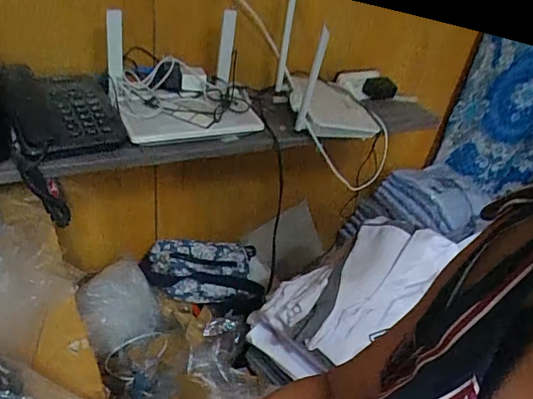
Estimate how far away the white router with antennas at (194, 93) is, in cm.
77.5
